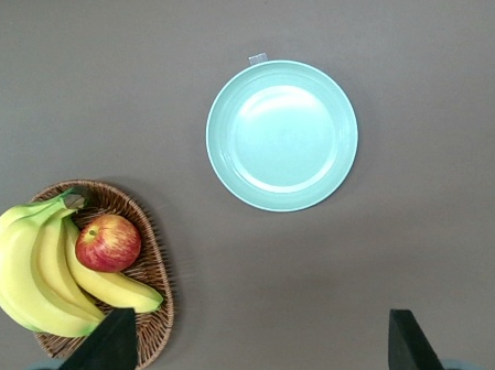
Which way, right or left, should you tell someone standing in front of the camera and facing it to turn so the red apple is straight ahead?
right
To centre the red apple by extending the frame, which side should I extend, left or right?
left
